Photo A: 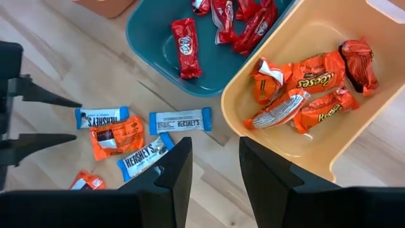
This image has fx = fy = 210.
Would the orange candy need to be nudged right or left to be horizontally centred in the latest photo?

Left

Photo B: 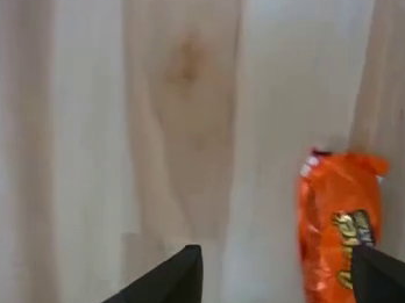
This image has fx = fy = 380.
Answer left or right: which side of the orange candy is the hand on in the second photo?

Left

